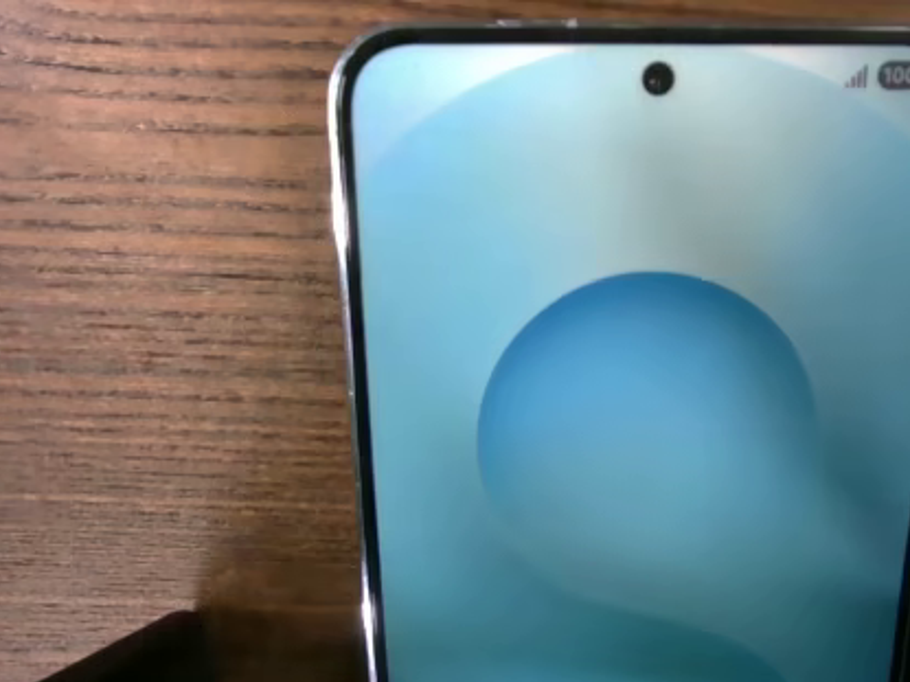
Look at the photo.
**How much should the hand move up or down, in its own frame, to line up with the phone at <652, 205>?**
It's 2.2 inches up in the gripper's frame.

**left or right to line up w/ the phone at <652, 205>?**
Going by the photo, right.

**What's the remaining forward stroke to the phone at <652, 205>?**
Roughly 0.5 inches ahead of the tips.

